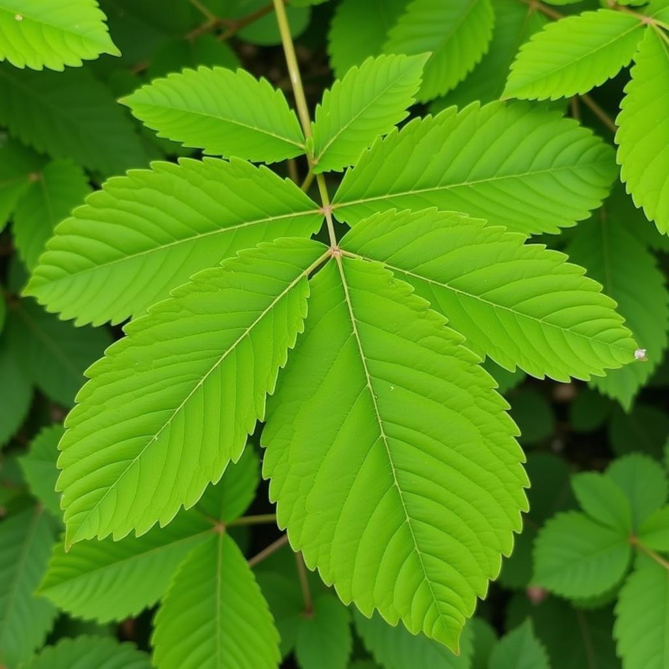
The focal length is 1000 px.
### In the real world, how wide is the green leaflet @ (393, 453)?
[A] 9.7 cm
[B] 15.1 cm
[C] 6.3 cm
C

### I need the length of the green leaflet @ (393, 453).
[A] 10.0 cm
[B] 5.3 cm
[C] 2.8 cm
A

